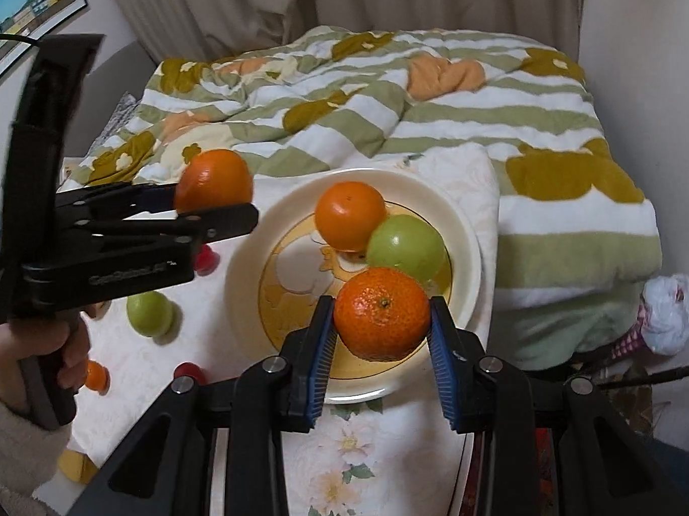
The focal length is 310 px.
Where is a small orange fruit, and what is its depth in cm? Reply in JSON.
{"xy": [379, 308], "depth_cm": 10.2}
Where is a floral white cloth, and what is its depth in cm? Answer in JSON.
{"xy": [377, 469], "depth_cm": 15.9}
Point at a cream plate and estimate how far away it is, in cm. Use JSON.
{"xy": [278, 272], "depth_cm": 26.2}
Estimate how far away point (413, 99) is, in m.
0.711
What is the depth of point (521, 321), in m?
0.432
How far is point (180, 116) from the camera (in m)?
0.864
